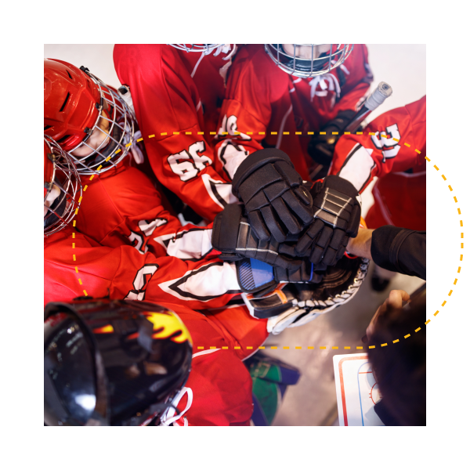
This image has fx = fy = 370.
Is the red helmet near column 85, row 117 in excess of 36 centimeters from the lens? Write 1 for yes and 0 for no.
1

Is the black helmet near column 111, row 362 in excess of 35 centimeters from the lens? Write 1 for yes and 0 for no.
1

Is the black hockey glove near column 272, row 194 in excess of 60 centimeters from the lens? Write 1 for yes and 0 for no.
1

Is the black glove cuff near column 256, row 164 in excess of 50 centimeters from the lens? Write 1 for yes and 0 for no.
1

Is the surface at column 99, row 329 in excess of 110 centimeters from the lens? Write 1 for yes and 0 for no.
0

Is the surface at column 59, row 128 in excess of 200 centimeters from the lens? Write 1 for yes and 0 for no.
0

